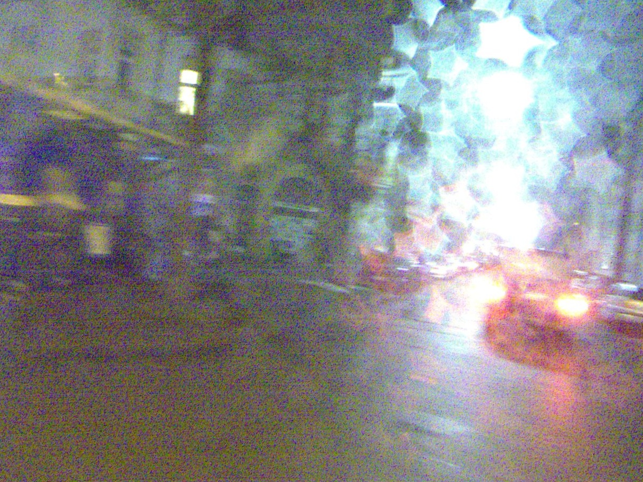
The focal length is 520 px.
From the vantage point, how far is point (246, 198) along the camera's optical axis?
78.1 feet

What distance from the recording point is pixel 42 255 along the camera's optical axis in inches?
269

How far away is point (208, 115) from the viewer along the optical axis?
25.2 feet

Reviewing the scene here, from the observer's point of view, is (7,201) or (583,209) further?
(583,209)

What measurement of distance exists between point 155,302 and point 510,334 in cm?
800

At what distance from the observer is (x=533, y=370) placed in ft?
28.1

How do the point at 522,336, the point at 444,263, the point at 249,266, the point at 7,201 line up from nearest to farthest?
the point at 7,201 → the point at 522,336 → the point at 249,266 → the point at 444,263

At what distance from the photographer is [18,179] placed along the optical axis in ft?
24.6

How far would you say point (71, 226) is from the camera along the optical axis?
7197mm

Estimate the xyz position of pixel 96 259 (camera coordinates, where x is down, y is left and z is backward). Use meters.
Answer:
(0.31, 3.74, -8.33)

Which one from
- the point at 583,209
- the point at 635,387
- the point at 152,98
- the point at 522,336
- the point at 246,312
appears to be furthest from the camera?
the point at 583,209

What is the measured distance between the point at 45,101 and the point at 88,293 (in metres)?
2.66

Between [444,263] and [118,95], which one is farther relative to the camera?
[444,263]

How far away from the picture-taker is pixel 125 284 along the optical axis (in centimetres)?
902

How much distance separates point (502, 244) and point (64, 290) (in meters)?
9.26

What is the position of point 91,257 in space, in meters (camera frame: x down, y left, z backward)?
(0.26, 3.79, -8.22)

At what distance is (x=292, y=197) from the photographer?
28.5m

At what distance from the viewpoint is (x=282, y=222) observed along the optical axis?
24888 millimetres

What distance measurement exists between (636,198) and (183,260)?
41.6 m

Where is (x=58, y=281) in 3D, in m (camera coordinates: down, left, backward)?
(0.58, 3.90, -7.36)

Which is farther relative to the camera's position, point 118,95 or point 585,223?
point 585,223

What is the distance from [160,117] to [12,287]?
1478 cm

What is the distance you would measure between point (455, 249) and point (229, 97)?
76534mm
